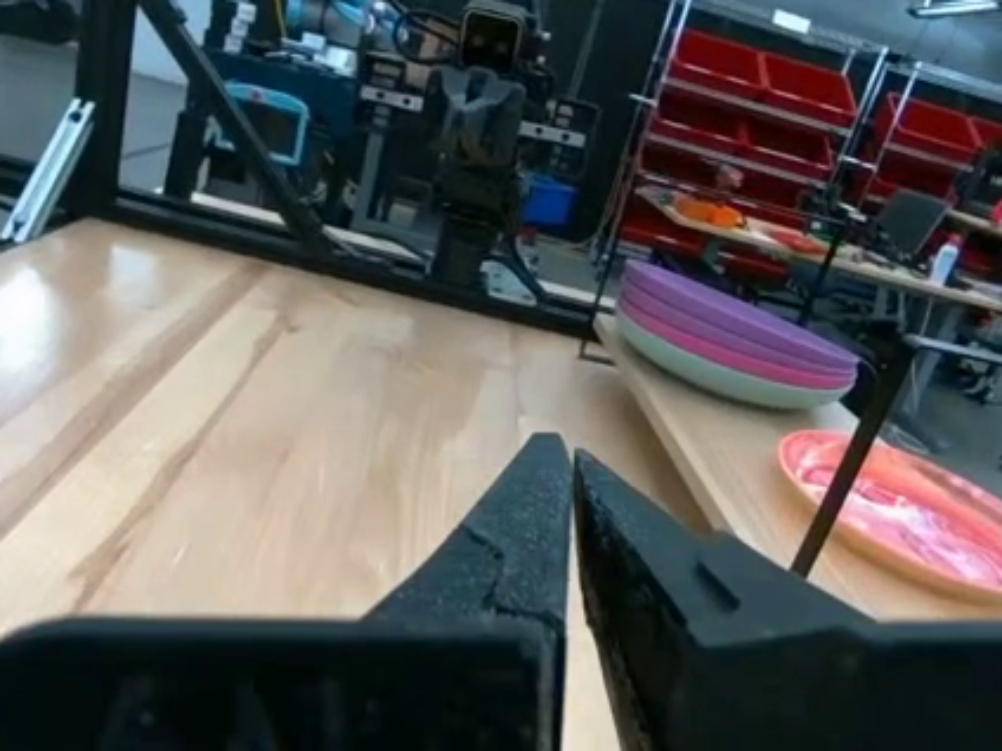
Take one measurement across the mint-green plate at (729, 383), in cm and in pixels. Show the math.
True size ≈ 14.9 cm
Opposite edges: (624, 339), (823, 405)
Size in the image = √((823 - 624)² + (405 - 339)²) = 210 px
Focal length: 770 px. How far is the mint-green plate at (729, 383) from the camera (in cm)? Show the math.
Depth = focal length × true size / size in the image = 770 × 14.9 / 210 = 54.6 cm
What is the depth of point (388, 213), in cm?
314.7
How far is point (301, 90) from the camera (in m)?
2.64
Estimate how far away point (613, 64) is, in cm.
421.5
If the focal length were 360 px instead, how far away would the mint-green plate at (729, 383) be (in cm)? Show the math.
Depth = focal length × true size / size in the image = 360 × 14.9 / 210 = 25.5 cm
